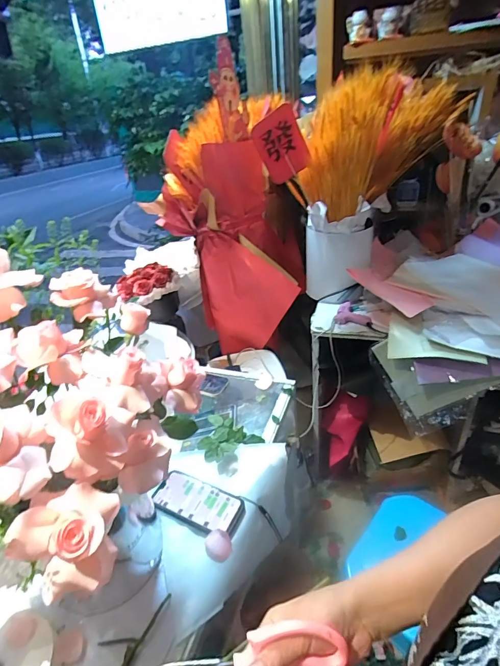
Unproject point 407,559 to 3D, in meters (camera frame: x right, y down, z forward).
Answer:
(0.151, 0.216, 0.361)

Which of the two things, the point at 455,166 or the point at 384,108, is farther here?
the point at 455,166

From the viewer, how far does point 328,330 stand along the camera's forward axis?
1241mm

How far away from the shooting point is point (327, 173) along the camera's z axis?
3.728 ft

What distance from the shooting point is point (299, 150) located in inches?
45.73

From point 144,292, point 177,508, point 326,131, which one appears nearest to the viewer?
point 177,508

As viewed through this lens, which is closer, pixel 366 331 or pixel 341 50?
pixel 366 331

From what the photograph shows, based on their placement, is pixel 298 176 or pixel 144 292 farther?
pixel 144 292

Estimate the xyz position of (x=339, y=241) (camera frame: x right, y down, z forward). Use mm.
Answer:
(306, -311, 1287)

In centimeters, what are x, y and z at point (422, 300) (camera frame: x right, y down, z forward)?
(55.2, -10.5, 120.5)

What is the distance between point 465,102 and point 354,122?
700 millimetres

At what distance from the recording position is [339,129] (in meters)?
1.00

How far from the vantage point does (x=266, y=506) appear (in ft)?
2.20

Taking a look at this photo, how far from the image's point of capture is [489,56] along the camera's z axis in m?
1.64

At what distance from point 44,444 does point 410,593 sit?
0.36 metres

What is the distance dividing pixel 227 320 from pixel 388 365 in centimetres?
62.2

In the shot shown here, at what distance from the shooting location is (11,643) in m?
0.49

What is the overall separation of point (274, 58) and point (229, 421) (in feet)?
6.81

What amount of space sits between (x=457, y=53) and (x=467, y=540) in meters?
2.09

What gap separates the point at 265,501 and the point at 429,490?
1068 mm

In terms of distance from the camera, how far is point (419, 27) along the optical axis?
169.6 centimetres

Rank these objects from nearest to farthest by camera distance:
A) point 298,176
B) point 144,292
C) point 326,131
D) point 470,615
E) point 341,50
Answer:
point 470,615 < point 326,131 < point 298,176 < point 144,292 < point 341,50

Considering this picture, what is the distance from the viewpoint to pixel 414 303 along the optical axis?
1.19 m
